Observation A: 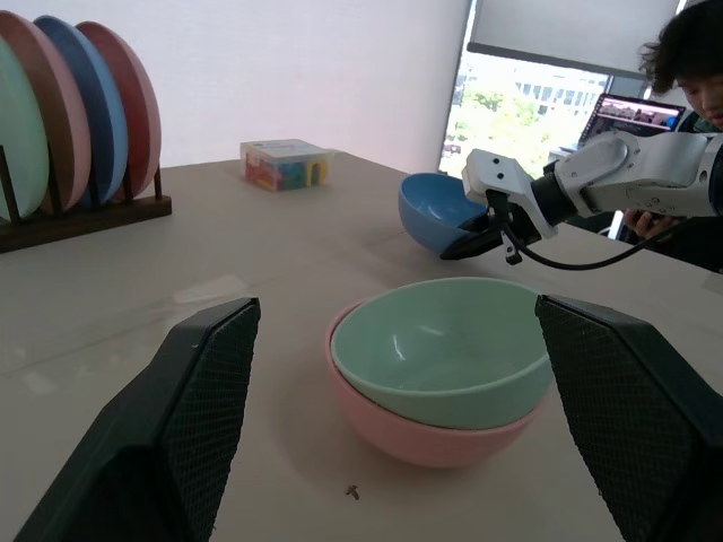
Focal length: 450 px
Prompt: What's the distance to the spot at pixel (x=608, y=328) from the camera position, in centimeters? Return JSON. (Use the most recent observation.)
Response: {"answer_cm": 7.5}

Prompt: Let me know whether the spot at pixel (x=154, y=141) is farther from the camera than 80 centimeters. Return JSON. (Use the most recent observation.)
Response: {"answer": false}

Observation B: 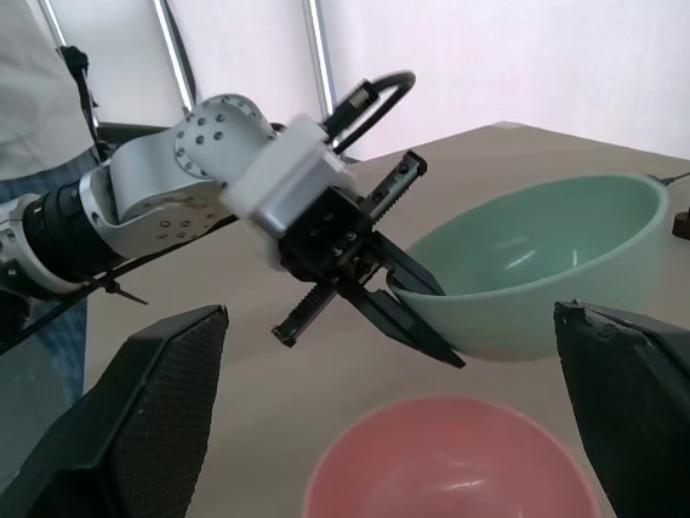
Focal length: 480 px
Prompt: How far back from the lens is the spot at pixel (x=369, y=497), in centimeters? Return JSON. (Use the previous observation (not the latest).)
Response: {"answer_cm": 23.3}

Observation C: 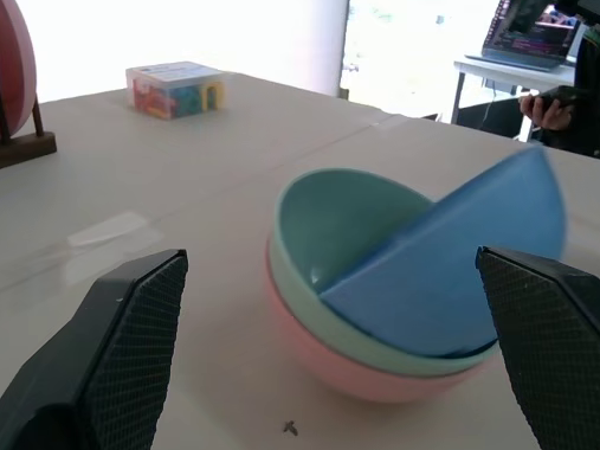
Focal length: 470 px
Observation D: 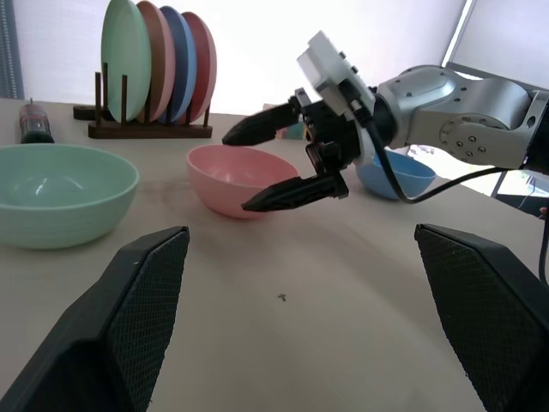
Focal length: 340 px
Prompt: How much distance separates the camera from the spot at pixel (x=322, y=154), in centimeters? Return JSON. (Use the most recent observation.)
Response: {"answer_cm": 29.4}

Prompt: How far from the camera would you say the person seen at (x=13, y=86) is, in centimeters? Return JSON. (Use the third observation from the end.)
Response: {"answer_cm": 86.0}

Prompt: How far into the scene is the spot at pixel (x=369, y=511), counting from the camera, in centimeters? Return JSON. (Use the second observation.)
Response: {"answer_cm": 27.1}

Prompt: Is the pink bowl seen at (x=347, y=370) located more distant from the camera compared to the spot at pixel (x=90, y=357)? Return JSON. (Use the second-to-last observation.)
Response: {"answer": true}

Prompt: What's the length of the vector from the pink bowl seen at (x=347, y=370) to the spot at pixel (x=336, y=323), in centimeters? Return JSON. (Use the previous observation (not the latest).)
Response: {"answer_cm": 2.7}

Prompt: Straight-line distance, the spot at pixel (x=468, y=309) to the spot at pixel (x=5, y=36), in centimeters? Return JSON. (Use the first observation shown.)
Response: {"answer_cm": 49.0}

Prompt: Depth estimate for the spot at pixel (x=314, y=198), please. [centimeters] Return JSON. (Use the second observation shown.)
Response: {"answer_cm": 23.7}

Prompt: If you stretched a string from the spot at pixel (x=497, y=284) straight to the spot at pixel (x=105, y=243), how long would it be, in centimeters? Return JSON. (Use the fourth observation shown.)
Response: {"answer_cm": 29.7}

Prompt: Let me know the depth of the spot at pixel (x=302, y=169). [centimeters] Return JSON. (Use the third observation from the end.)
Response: {"answer_cm": 23.2}

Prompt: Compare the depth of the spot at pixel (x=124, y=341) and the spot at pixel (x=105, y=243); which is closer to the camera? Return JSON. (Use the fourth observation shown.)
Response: {"answer": "spot at pixel (x=124, y=341)"}

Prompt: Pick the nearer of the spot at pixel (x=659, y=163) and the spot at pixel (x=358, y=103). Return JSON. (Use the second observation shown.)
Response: {"answer": "spot at pixel (x=358, y=103)"}

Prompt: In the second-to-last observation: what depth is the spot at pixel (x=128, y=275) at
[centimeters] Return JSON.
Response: {"answer_cm": 8.0}

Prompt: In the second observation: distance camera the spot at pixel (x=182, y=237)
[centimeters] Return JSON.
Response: {"answer_cm": 30.0}

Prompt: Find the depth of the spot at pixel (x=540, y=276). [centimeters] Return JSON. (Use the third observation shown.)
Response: {"answer_cm": 7.9}

